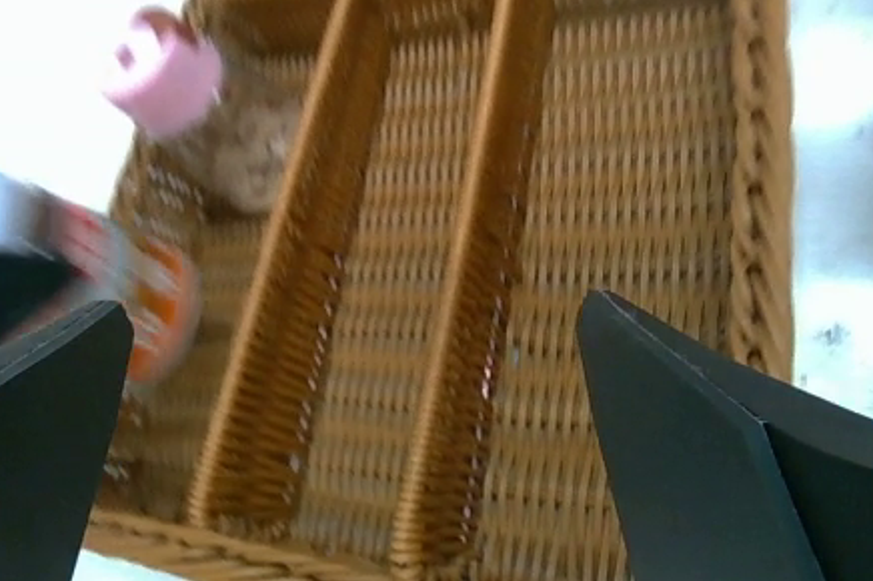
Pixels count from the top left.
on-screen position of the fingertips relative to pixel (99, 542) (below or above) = above
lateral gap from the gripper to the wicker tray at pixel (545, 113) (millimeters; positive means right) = 81
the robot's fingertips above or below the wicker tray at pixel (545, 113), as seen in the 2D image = below
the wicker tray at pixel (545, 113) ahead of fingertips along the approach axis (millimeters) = 179
